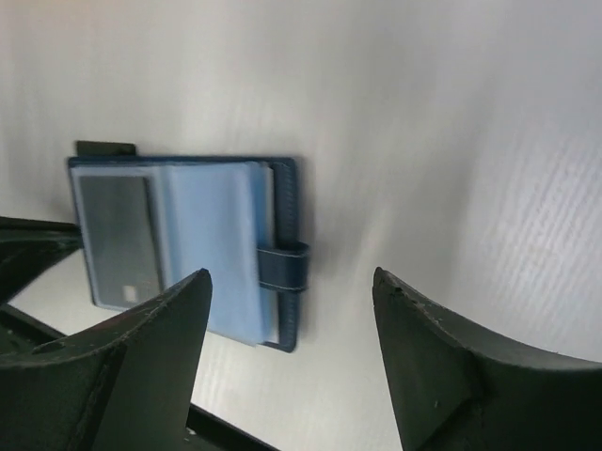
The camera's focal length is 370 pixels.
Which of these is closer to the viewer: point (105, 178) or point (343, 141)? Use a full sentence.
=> When point (105, 178) and point (343, 141) are compared by distance to the camera, the closer is point (343, 141).
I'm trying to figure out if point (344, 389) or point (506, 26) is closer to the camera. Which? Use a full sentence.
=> In this photo, of point (344, 389) and point (506, 26), the one closer to the camera is point (506, 26).
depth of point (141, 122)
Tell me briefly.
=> From the lens, point (141, 122) is about 21.4 cm away.
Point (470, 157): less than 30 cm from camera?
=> Yes
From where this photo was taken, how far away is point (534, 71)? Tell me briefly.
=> The range from the camera to point (534, 71) is 13.9 cm.
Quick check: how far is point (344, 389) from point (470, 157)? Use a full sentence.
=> Measured in 3D, the distance from point (344, 389) to point (470, 157) is 13.8 cm.
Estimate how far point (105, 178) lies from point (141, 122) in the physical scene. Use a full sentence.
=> A string stretched from point (141, 122) to point (105, 178) would measure 4.0 cm.
